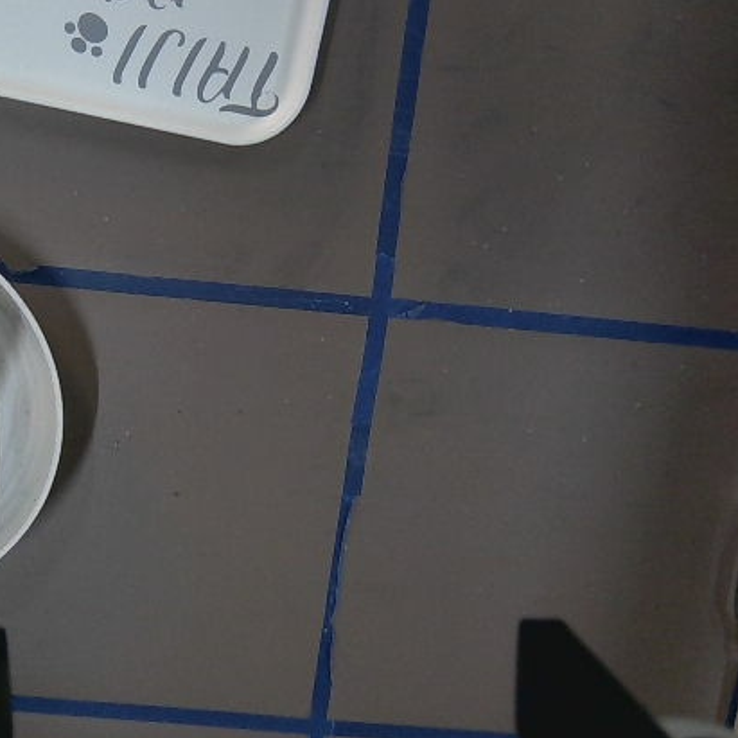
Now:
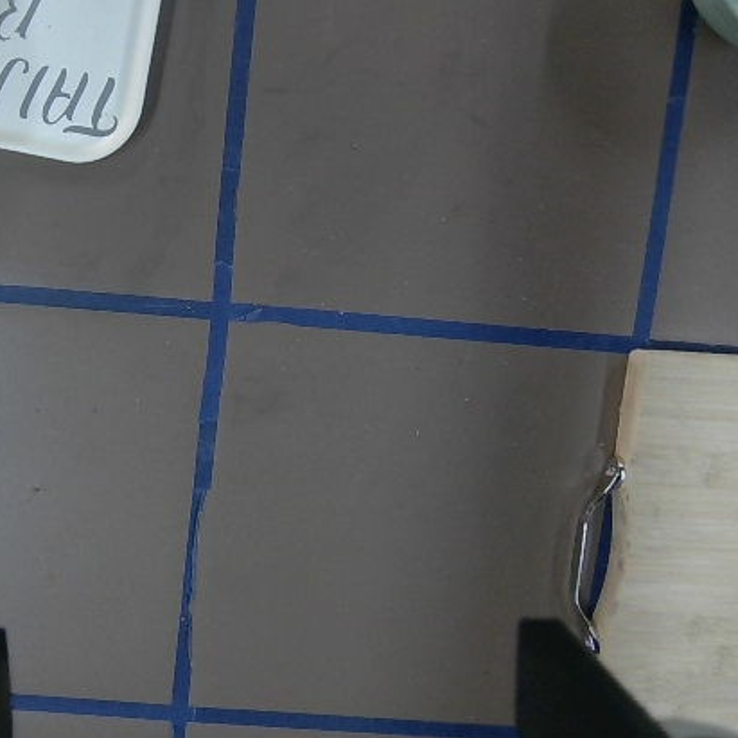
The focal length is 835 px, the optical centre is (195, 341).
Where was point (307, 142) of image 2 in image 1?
[483, 125]
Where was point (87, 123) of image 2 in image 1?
[245, 101]
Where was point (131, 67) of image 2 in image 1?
[297, 40]
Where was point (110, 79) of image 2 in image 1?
[273, 54]
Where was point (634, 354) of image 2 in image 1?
out of view
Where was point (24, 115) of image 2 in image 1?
[177, 92]
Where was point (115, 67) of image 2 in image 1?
[279, 40]
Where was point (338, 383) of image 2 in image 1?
[502, 386]
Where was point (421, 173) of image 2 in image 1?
[603, 160]
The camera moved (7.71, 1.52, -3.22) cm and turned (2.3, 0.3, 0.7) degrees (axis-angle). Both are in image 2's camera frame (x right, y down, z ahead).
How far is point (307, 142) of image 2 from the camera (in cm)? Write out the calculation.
In image 1: (483, 125)
Lens distortion: small
Without the rotation = (483, 125) rotated by (-2.3, -0.3, -0.7) degrees = (473, 157)
Shift in x = 473 − 307 = 166 px
Pixels from centre = 473 − 195 = 278 px
Depth = (focal length × move right − pixels from centre × move ahead) ÷ shift = (835 × 7.71 − 278 × (-3.22)) ÷ 166 = (6437.85 − (-895.16)) ÷ 166 = 7333.01 ÷ 166 = 44.2 cm
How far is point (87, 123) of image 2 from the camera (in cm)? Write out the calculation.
In image 1: (245, 101)
Lens distortion: small
Without the rotation = (245, 101) rotated by (-2.3, -0.3, -0.7) degrees = (237, 136)
Shift in x = 237 − 87 = 150 px
Pixels from centre = 237 − 195 = 42 px
Depth = (focal length × move right − pixels from centre × move ahead) ÷ shift = (835 × 7.71 − 42 × (-3.22)) ÷ 150 = (6437.85 − (-135.24)) ÷ 150 = 6573.09 ÷ 150 = 43.8 cm
